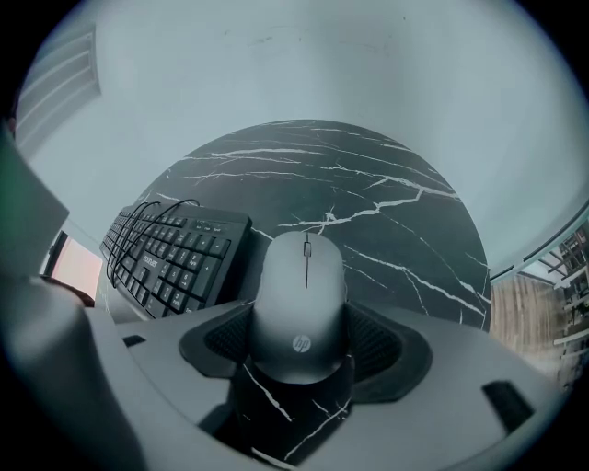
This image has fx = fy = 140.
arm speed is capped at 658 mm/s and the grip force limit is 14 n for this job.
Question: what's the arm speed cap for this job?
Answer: 658 mm/s

Question: Estimate the distance from the camera to the marble counter at (x=405, y=212). A rough figure will do.
Answer: 14 cm

Question: What's the range from the camera to the surface at (x=194, y=294)? A rough figure will do.
Answer: 9 cm

Question: Report the depth value at the HP mouse at (x=306, y=276). A rough figure will do.
Answer: 8 cm

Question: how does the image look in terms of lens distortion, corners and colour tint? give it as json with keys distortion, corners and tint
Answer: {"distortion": "strong fisheye", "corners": "black", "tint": "cool blue-green"}

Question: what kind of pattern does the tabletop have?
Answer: it's black with jagged white veins, like marble.

Question: What's the distance to the keyboard at (x=175, y=253) from the camera position? A rough figure will do.
Answer: 12 cm

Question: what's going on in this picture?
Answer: a gripper is around a grey hp mouse over a round dark marble-look table, with a black keyboard and its cable off to the left.

